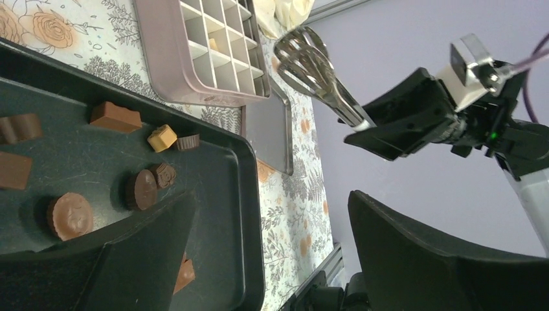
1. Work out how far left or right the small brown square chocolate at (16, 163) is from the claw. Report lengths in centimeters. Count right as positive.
-15.4
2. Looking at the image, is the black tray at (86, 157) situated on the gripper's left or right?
left
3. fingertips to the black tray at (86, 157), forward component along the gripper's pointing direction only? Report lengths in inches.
2.4
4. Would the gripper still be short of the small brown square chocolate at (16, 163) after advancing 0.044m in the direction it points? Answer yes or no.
No.
